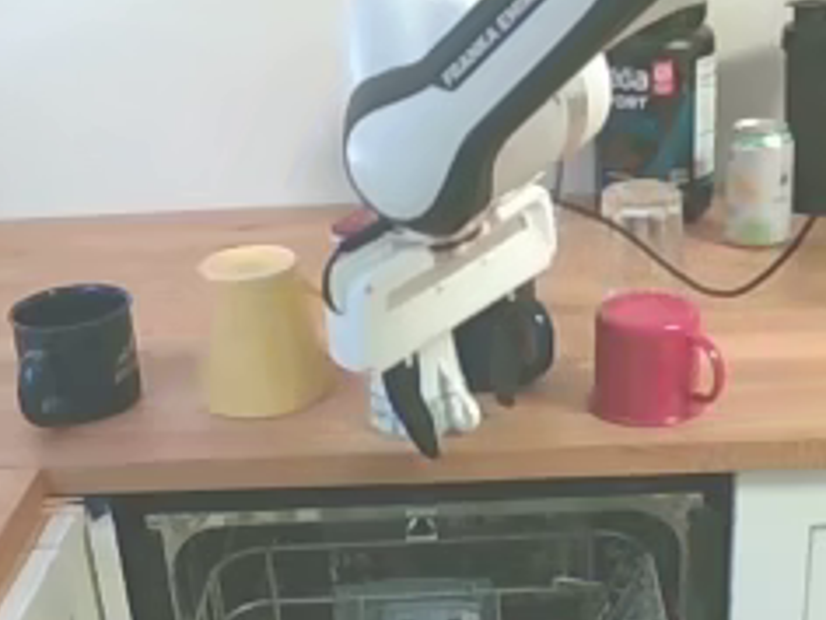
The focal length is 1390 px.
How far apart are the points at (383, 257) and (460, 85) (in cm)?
20.5
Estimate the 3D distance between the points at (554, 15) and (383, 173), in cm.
14.1
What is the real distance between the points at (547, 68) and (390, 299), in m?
0.267
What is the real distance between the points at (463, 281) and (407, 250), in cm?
6.3
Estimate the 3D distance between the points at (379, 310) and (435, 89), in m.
0.214
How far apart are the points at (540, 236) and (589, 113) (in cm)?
19.2
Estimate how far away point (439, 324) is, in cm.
96.6
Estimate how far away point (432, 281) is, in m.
0.952
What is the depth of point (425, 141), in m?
0.755
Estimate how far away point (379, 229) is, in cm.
92.1
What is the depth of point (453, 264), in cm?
96.3
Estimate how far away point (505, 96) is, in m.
0.719
